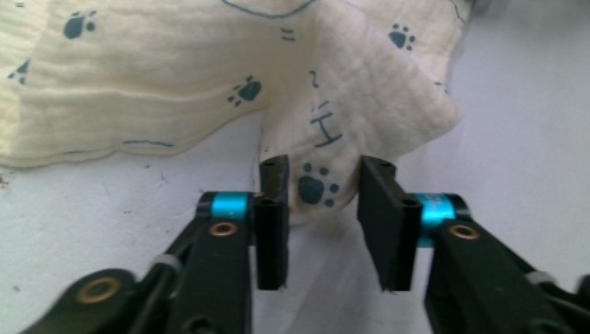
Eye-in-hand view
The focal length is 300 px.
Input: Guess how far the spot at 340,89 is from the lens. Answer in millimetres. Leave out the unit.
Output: 93
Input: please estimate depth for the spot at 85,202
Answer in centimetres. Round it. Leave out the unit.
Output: 11
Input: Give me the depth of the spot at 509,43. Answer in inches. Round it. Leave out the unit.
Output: 7
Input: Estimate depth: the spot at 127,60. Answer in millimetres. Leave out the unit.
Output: 106
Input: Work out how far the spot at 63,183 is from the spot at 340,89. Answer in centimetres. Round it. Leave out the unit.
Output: 11
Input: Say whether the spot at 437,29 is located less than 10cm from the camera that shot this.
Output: No
